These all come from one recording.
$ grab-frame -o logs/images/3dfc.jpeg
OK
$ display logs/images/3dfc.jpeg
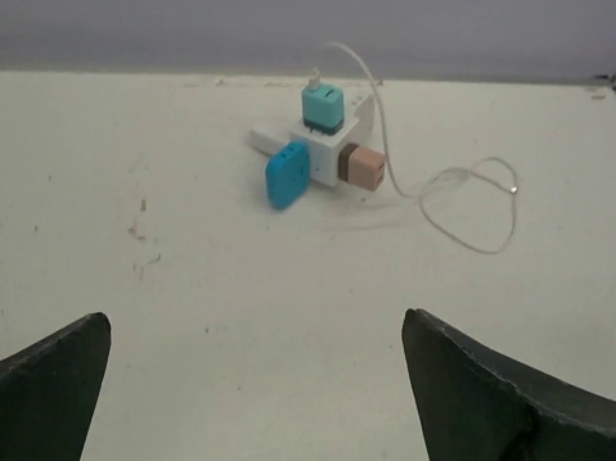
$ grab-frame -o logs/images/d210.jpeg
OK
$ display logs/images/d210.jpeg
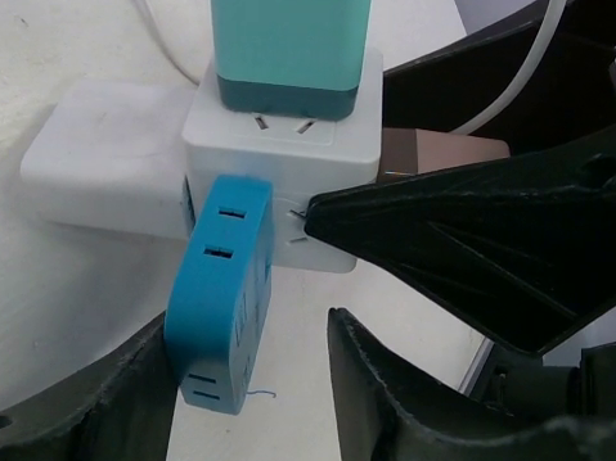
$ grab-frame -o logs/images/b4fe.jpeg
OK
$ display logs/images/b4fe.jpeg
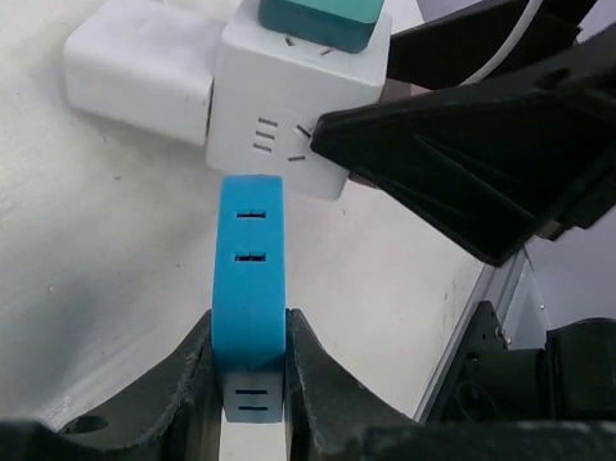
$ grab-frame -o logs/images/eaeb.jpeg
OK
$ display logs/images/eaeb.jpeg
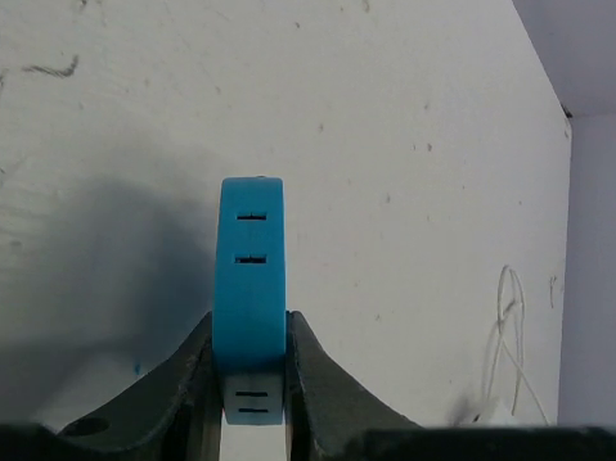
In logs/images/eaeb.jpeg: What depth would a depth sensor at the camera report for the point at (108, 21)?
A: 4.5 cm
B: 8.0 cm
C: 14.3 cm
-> C
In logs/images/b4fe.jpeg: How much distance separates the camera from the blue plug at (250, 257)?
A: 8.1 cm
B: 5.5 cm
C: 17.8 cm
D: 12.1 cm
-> D
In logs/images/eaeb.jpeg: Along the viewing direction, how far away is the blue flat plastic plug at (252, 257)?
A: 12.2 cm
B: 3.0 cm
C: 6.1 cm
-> A
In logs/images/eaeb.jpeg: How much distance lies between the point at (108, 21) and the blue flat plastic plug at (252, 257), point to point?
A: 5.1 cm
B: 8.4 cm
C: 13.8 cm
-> B
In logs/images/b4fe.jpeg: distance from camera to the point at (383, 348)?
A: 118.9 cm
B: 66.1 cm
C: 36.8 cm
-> C
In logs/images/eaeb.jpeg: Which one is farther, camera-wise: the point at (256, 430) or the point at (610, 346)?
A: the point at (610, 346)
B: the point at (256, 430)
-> A
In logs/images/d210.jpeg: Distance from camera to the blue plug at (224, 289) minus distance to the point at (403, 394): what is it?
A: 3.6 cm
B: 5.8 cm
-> A
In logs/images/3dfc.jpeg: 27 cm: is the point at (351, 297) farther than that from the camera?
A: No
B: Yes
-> B
